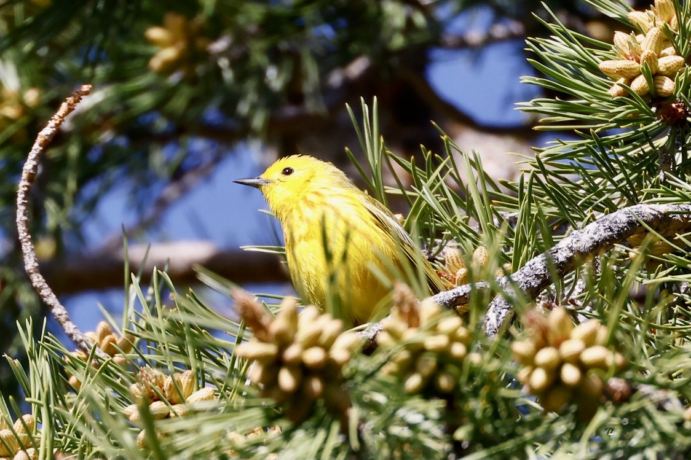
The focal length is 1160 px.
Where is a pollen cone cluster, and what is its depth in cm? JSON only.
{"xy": [296, 355], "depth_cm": 32.2}
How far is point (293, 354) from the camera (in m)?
0.32
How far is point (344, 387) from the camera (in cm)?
32.8
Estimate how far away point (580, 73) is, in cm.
44.1
